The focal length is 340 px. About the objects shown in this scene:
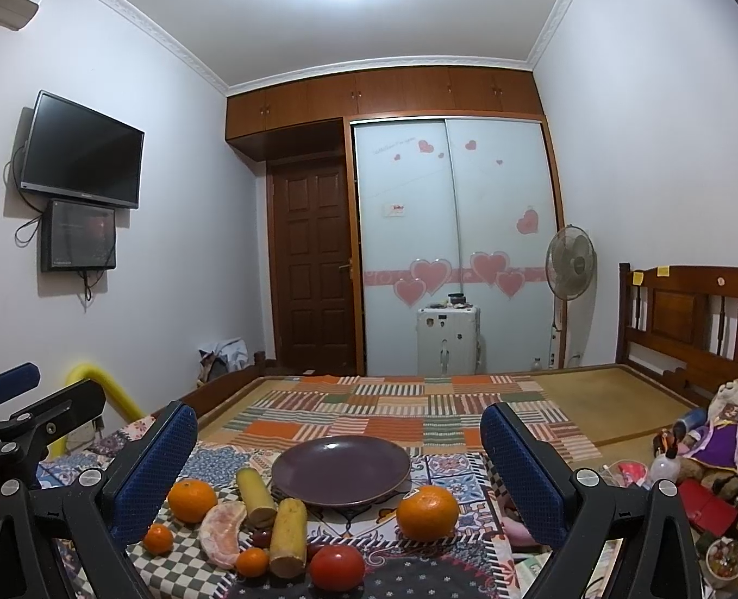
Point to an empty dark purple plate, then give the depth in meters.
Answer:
[342,471], 0.438 meters

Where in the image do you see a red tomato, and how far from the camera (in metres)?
[337,566], 0.216 metres

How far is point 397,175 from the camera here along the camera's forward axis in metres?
2.30

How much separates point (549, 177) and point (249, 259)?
2.59 meters

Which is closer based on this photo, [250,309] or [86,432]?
[86,432]

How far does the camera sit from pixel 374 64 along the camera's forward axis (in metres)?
2.17

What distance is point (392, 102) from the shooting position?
221.4cm

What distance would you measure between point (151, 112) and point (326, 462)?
2.09 meters

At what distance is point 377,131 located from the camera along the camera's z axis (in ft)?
7.53

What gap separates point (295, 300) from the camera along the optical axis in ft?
9.99

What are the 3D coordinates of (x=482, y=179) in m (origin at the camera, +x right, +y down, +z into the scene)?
(0.824, -0.856, 2.206)

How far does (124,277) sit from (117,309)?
0.572 feet

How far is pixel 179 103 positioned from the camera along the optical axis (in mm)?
1725

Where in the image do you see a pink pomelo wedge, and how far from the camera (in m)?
(222, 531), 0.272 m

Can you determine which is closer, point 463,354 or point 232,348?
point 463,354

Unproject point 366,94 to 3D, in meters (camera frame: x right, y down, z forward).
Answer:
(0.015, -1.565, 2.231)

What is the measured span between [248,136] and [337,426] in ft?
7.79

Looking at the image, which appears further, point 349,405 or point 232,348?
point 232,348

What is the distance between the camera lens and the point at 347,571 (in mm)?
215

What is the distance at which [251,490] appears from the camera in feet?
1.14
